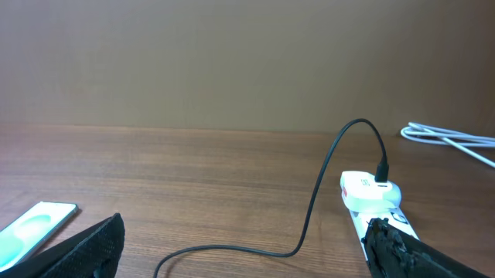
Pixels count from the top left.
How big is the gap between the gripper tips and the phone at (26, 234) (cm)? 38.8 cm
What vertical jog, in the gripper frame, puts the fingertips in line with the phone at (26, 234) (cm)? 18.4 cm down
